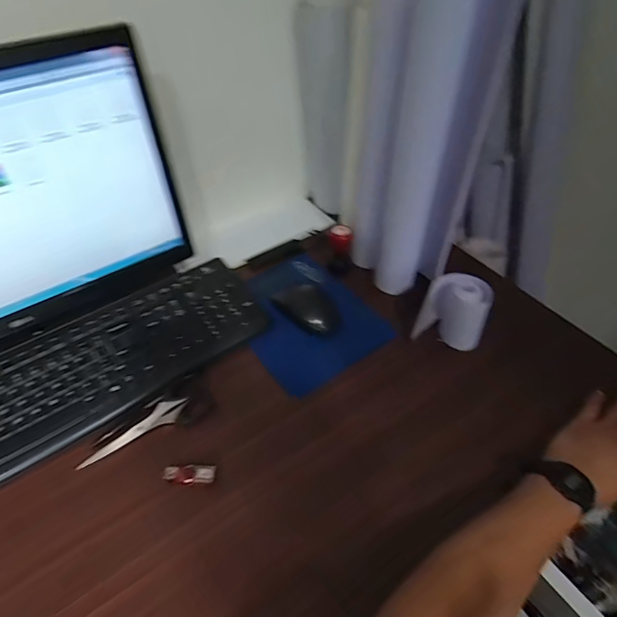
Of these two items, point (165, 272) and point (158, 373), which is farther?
point (165, 272)

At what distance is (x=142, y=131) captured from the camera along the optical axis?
1.580ft

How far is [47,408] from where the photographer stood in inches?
20.17

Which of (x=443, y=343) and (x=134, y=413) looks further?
(x=443, y=343)

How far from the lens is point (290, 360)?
598 mm

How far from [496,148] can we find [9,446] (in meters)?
0.904

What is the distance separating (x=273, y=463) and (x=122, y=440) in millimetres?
180

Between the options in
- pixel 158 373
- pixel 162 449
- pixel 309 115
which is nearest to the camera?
pixel 162 449

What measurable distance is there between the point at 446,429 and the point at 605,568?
0.762 ft

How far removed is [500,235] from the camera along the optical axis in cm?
87.7

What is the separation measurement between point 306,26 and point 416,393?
53.9 cm

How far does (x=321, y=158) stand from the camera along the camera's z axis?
2.430 ft

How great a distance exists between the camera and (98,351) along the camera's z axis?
55.7cm

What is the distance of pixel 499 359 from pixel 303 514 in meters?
0.335

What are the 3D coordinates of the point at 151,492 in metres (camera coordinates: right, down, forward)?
(-0.164, 0.192, 0.460)

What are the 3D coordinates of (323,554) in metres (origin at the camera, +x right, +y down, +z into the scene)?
(0.015, 0.242, 0.435)

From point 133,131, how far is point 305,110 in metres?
0.318

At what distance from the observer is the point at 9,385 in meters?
0.522

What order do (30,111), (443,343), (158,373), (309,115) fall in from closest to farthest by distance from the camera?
(30,111)
(158,373)
(443,343)
(309,115)

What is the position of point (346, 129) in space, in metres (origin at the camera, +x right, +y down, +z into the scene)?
(0.056, -0.264, 0.653)

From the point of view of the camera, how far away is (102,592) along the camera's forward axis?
0.400 metres

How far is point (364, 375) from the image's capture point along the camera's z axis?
675mm
